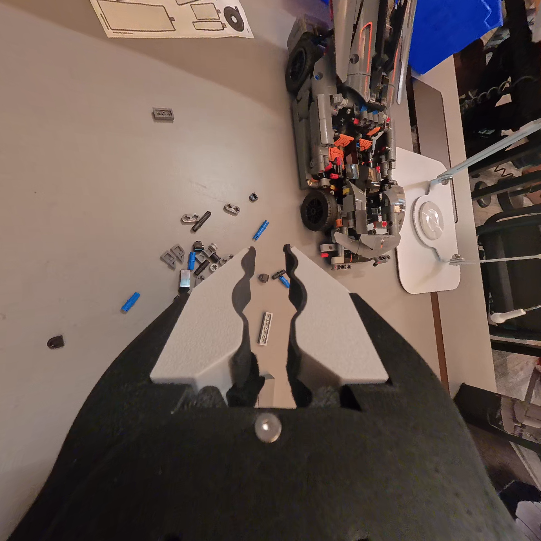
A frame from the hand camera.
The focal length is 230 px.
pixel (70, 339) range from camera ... 6.4 inches
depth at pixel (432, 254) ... 14.6 inches
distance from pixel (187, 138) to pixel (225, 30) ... 5.3 inches
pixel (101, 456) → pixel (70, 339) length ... 6.2 inches
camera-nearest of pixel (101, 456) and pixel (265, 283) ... pixel (101, 456)
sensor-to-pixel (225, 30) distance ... 9.4 inches
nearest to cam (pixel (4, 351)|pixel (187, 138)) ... pixel (4, 351)
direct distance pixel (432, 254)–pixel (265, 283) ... 11.9 inches
